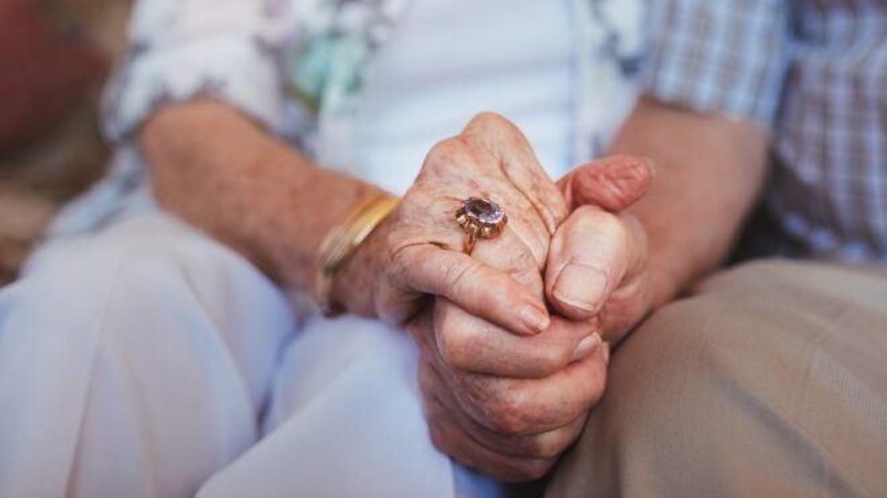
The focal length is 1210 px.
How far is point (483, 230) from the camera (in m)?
0.52
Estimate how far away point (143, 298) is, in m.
0.60
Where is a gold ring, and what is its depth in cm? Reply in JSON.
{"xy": [480, 220], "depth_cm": 52.3}
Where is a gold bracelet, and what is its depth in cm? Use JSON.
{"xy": [347, 246], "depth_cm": 61.0}
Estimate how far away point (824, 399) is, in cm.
51.5
